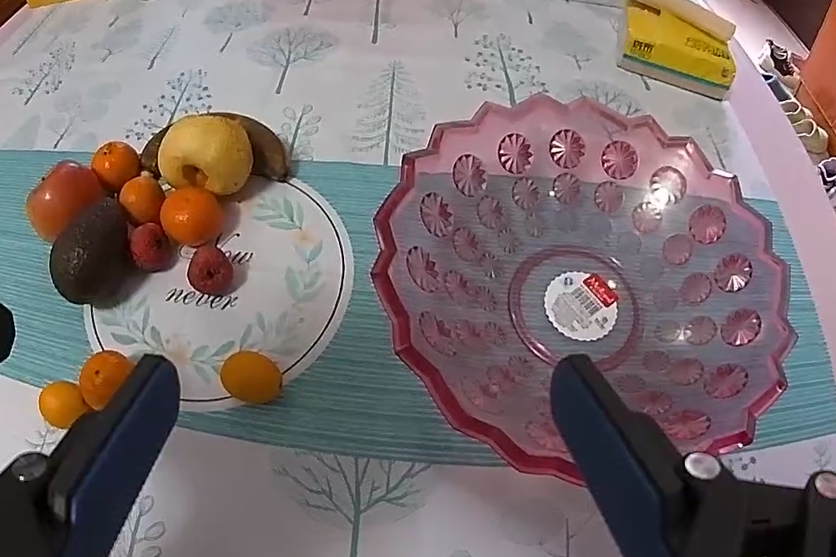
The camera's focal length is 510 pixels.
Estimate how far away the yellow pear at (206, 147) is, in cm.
37.7
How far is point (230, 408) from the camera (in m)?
0.287
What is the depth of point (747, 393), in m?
0.214
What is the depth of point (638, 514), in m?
0.070
